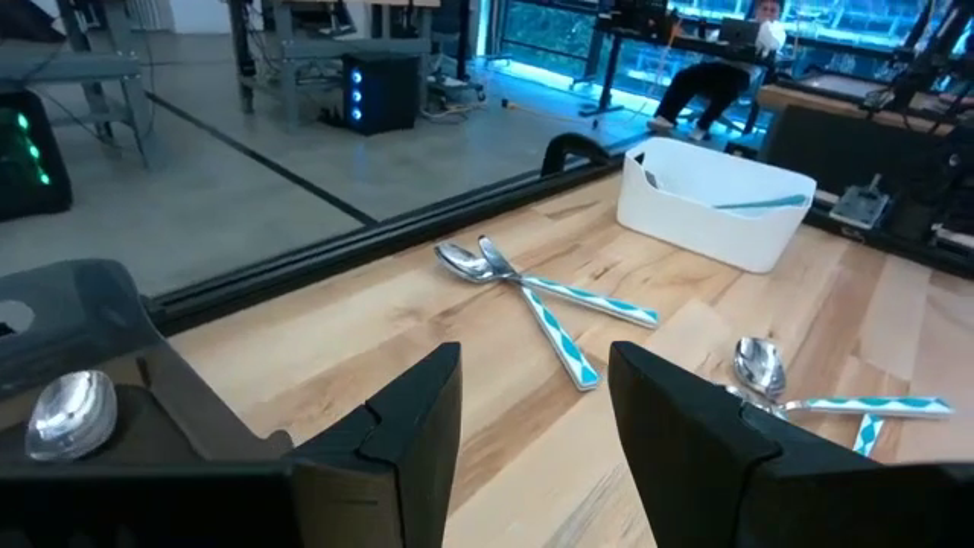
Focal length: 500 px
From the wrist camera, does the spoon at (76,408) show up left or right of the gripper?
left
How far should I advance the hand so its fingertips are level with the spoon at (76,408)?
That'd be 11.7 cm.
